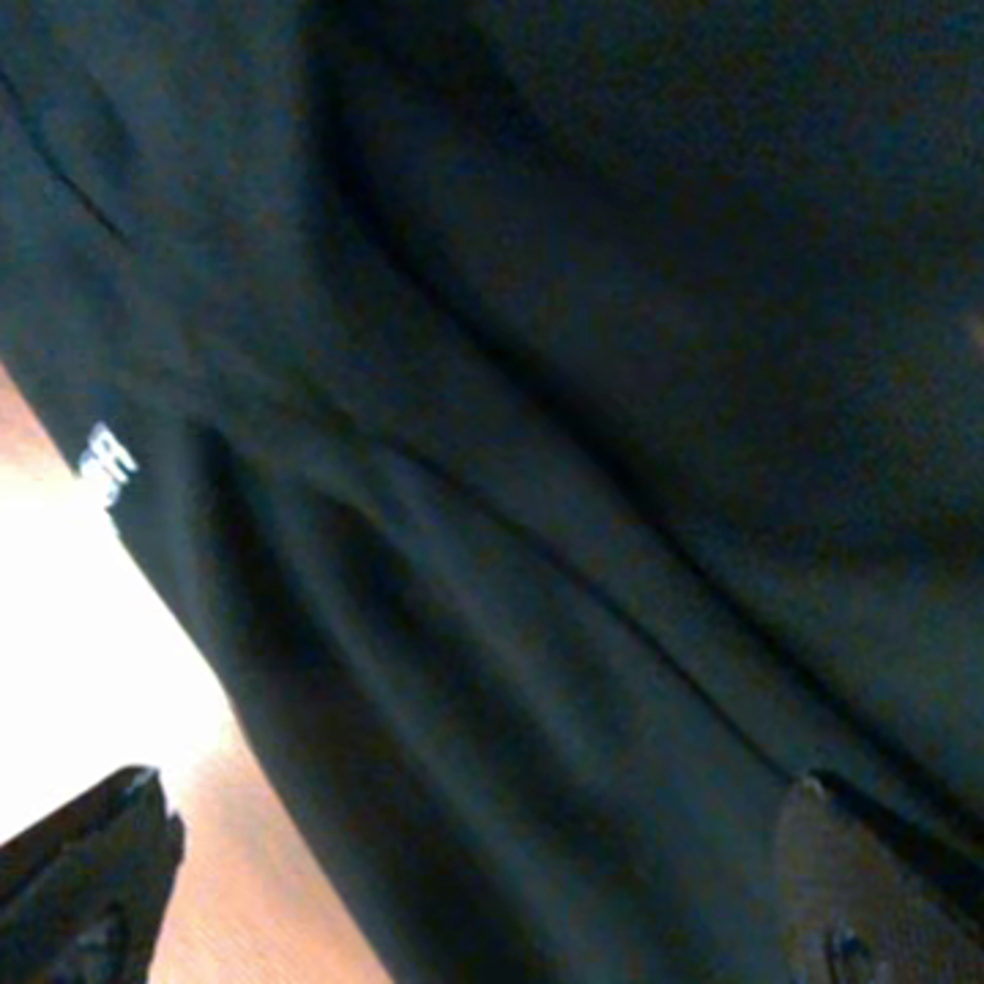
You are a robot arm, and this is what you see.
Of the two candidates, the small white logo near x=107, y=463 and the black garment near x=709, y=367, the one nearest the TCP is the black garment.
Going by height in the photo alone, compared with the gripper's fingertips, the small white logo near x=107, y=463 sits higher.
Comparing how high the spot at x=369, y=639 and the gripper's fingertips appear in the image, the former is higher.
